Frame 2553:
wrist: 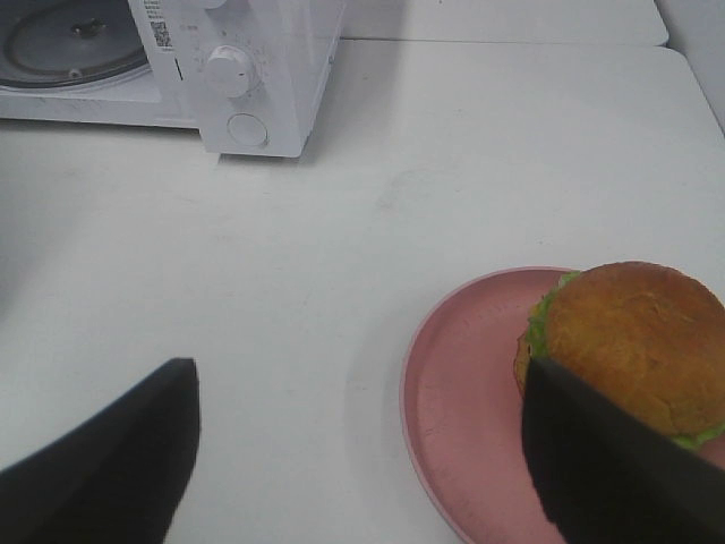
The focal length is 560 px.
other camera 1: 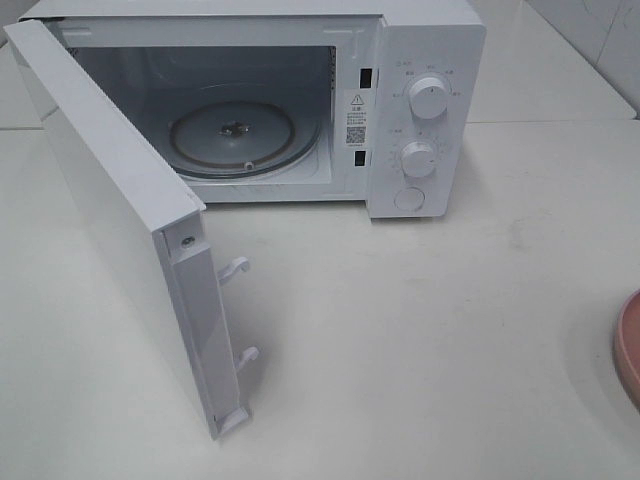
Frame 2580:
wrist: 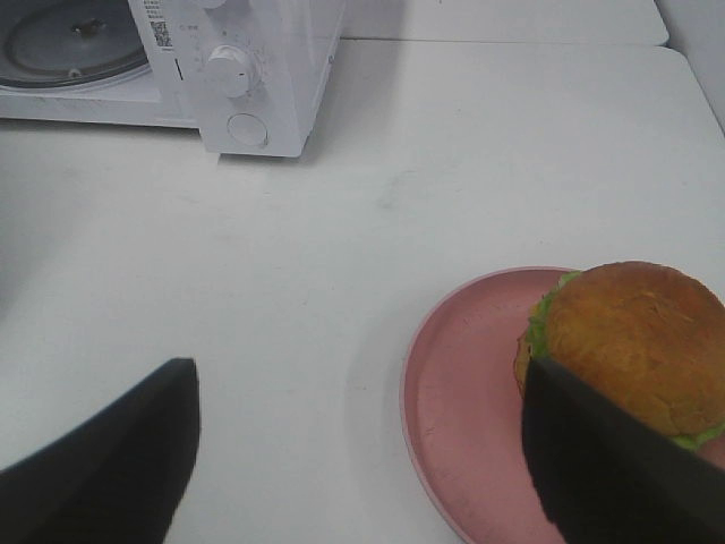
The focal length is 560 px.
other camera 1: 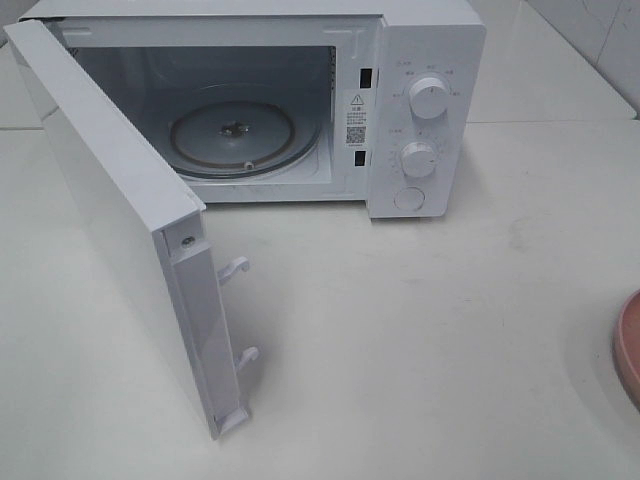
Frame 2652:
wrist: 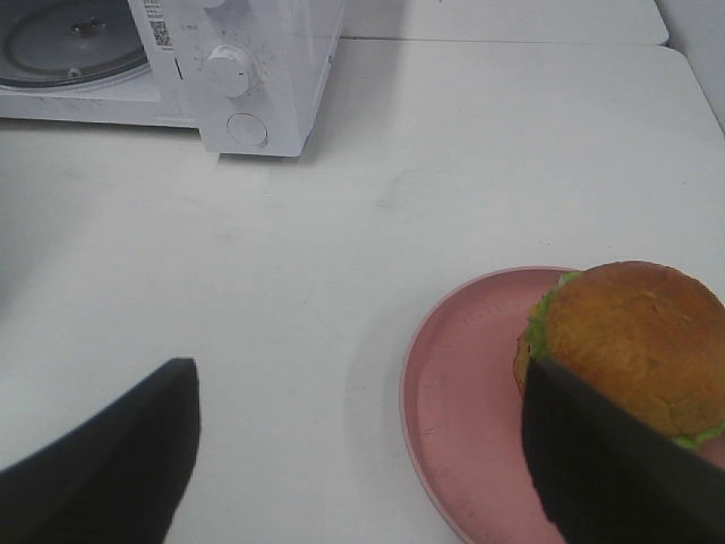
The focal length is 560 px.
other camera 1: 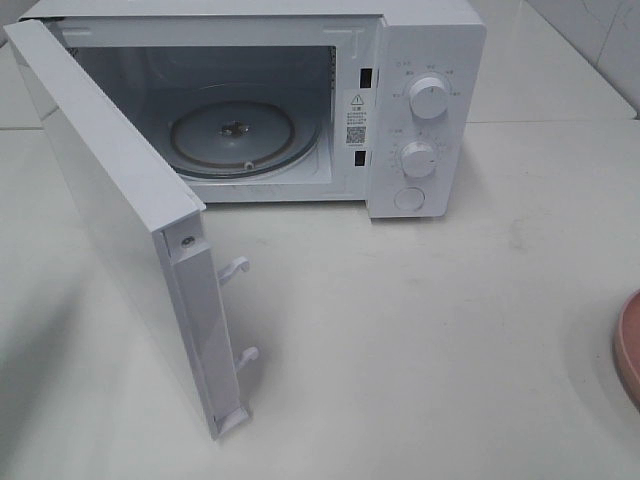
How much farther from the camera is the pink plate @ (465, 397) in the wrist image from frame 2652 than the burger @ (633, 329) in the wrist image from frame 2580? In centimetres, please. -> 8.8 cm.
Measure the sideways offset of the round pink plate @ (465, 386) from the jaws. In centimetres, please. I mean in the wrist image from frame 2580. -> Right 7.3 cm.
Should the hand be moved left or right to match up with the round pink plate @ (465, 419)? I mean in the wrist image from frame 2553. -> Right.
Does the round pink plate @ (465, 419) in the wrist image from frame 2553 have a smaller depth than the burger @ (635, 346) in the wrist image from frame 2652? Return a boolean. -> False
